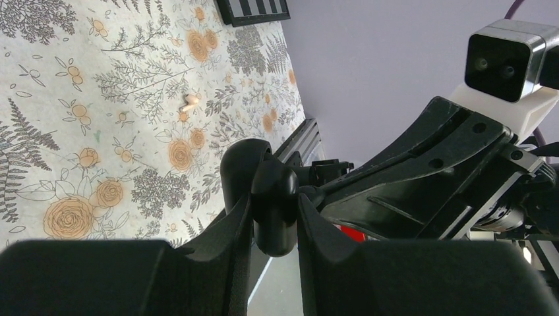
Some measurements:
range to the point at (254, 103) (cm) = 55
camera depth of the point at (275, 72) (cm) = 66
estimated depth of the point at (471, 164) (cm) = 18
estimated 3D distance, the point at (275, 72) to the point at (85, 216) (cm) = 51
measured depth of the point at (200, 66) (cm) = 42
